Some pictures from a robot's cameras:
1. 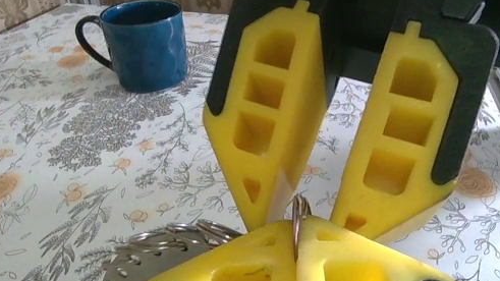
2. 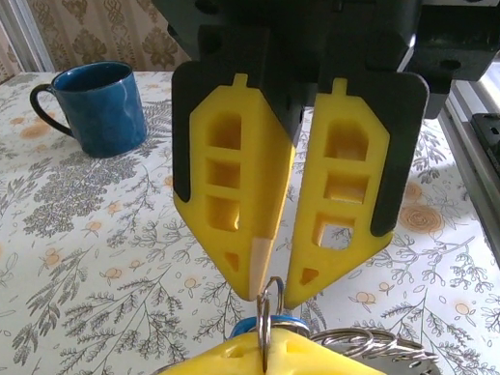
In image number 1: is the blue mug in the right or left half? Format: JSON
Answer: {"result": "left"}
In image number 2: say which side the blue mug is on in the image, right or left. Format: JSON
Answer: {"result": "left"}
